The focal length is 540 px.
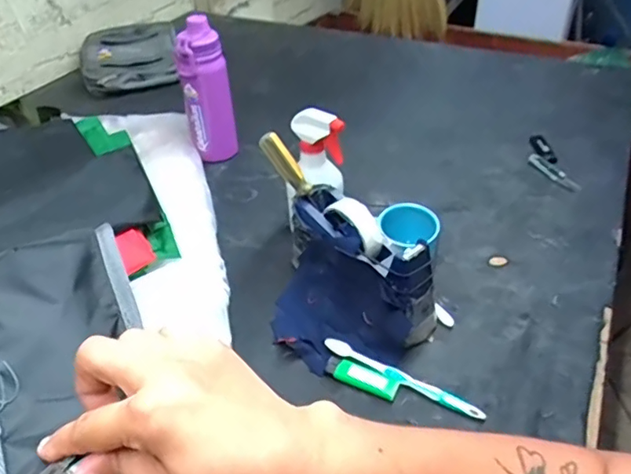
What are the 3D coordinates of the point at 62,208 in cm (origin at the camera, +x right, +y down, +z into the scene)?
(-30.5, -3.5, 65.6)

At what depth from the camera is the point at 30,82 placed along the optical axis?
123.9 cm

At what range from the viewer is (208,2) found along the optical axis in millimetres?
1618

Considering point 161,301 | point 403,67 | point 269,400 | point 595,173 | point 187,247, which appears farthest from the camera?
point 403,67

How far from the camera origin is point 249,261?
2.448 feet

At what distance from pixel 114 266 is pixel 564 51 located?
1874mm

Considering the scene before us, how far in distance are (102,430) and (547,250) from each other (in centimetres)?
66.1

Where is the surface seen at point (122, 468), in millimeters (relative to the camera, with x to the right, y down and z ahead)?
(-90, 108, 254)

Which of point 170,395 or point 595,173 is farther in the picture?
point 595,173

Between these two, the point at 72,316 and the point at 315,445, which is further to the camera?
the point at 72,316

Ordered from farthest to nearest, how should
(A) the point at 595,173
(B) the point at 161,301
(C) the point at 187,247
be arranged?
(A) the point at 595,173, (C) the point at 187,247, (B) the point at 161,301

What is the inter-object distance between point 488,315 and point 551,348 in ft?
0.27

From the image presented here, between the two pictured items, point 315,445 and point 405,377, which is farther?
point 405,377

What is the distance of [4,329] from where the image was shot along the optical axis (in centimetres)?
32.0

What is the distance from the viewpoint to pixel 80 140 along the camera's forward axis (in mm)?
914

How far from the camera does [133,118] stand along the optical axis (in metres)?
1.00

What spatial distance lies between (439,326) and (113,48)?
41.00 inches

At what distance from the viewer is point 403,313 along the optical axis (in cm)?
59.4

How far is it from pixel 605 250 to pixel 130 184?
2.098ft

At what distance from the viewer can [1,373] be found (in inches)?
11.85

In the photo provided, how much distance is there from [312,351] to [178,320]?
166 mm

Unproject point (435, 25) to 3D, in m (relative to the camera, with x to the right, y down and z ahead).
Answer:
(0.421, -0.745, 1.918)

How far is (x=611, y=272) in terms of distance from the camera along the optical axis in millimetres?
710
